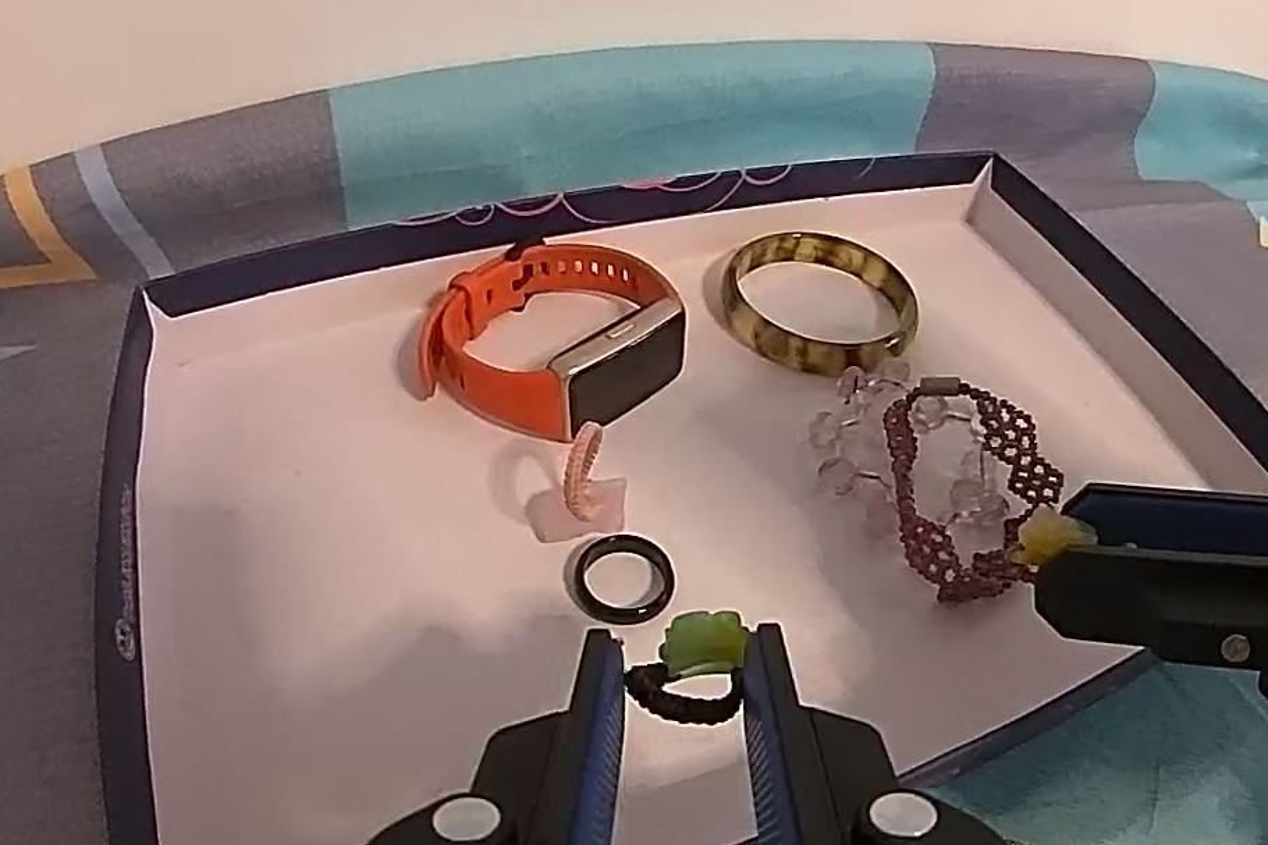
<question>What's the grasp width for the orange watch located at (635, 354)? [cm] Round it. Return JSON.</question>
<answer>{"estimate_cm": 7}</answer>
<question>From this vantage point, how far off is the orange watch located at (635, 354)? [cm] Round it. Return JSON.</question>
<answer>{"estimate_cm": 21}</answer>
